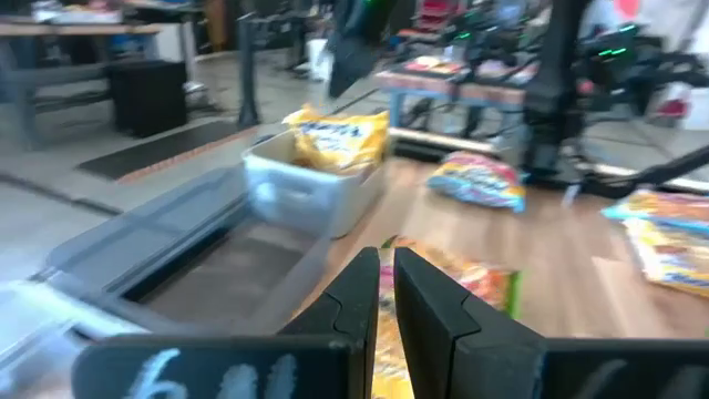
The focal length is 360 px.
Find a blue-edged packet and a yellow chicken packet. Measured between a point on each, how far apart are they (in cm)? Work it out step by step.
Blue-edged packet: at (471, 177), depth ≈ 52.6 cm
Yellow chicken packet: at (340, 142), depth ≈ 48.9 cm
Gap in the image plane ≈ 19.5 cm
Depth gap = 52.6 - 48.9 = 3.7 cm
Total distance = sqrt(gap in the image plane^2 + depth gap^2) = sqrt(19.5^2 + 3.7^2) = 19.8 cm
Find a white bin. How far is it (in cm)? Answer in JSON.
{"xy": [281, 182], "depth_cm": 37.7}
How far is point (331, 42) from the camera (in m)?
0.346
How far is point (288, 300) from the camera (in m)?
0.284
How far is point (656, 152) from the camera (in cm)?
364.5
